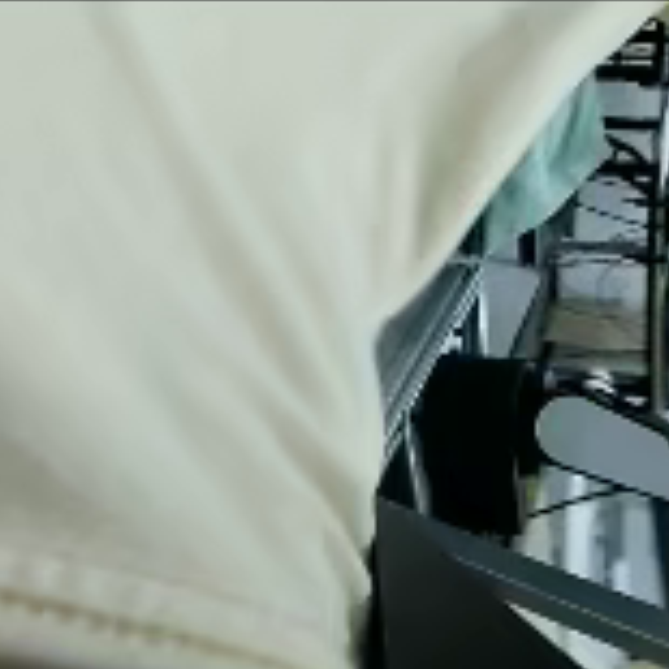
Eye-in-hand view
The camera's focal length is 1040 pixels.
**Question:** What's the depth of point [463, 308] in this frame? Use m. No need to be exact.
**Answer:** 0.89 m

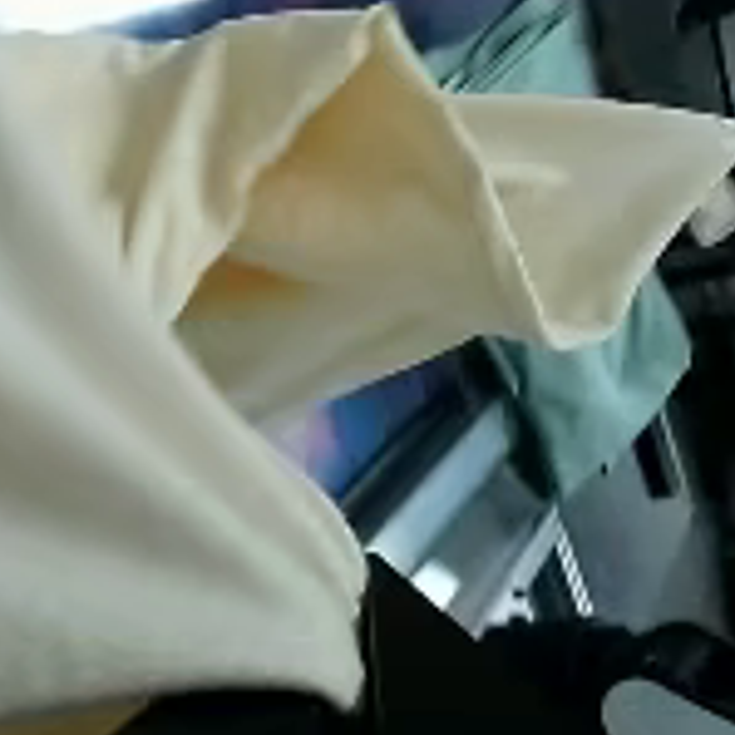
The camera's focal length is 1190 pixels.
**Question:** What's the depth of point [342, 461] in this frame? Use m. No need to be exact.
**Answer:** 0.71 m

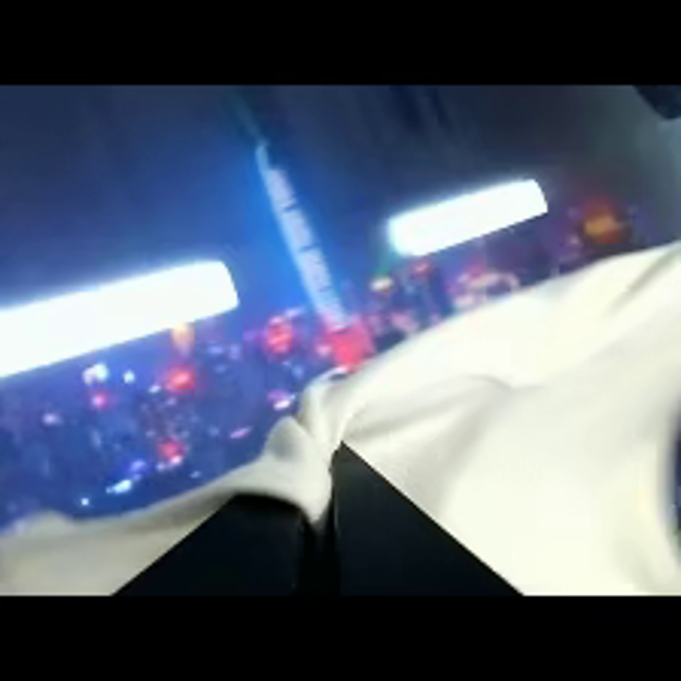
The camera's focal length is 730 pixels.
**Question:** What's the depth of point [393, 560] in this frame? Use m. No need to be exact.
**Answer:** 0.12 m

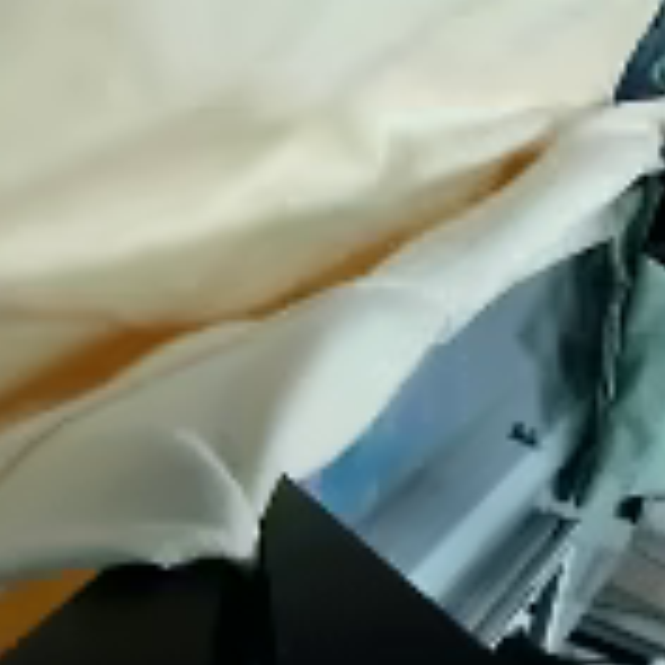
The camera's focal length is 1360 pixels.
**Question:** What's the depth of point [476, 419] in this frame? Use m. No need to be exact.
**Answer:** 0.72 m

